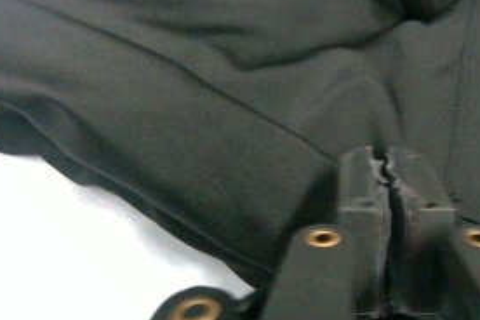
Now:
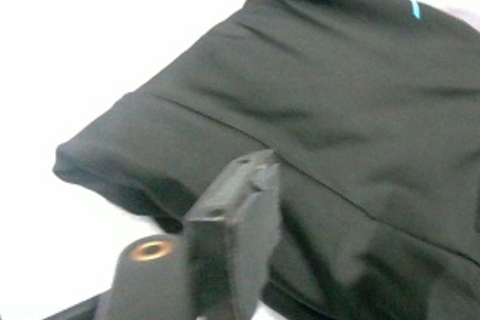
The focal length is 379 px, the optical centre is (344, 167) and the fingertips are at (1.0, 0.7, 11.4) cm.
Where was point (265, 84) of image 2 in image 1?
out of view
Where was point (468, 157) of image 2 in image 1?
[433, 75]
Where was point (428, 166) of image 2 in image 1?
[389, 87]
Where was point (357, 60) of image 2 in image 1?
out of view
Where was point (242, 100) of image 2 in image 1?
[150, 10]
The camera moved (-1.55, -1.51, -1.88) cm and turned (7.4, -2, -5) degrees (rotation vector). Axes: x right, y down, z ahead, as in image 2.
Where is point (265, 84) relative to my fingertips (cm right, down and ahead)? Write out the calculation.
Same point in image 1: out of view, so can't triangulate
Depth ≈ 17.7 cm
Right of the camera = (x - centre x) · depth / focal length = (265 - 344) · 17.7 / 379 = -3.7 cm
Down from the camera = (y - centre y) · depth / focal length = (84 - 167) · 17.7 / 379 = -3.9 cm
From the fingertips = (right, down, depth) - fingertips = (-3.7, -3.9, 17.7) - (1.0, 0.7, 11.4) = (-4.7, -4.6, 6.3) cm
If I closed now, would that point be between the fingertips? no
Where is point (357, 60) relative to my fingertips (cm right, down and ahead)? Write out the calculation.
Same point in image 1: out of view, so can't triangulate
Depth ≈ 20.4 cm
Right of the camera = (x - centre x) · depth / focal length = (357 - 344) · 20.4 / 379 = 0.7 cm
Down from the camera = (y - centre y) · depth / focal length = (60 - 167) · 20.4 / 379 = -5.8 cm
From the fingertips = (right, down, depth) - fingertips = (0.7, -5.8, 20.4) - (1.0, 0.7, 11.4) = (-0.3, -6.5, 9.0) cm
If I closed now, would that point be between the fingertips? no
